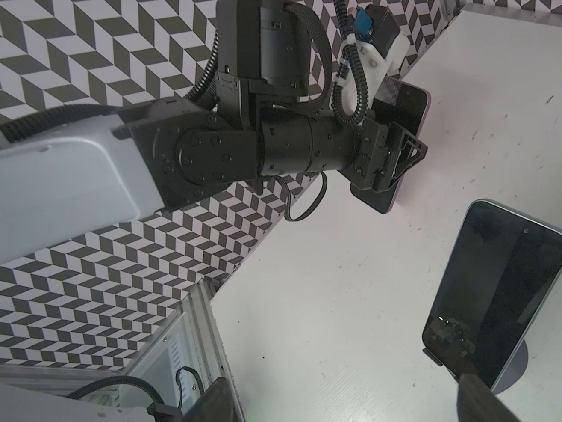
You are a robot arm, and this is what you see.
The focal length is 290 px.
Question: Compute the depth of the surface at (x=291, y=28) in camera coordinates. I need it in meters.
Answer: 0.193 m.

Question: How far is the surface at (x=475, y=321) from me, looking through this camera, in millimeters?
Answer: Roughly 202 mm from the viewpoint.

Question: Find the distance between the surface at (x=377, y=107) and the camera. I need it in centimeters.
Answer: Approximately 34.7 cm.

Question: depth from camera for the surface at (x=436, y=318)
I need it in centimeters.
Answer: Close to 23.3 cm.

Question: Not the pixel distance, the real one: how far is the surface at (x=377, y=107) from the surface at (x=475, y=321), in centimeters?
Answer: 25.2 cm

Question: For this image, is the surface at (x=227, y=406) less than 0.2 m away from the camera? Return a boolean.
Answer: true

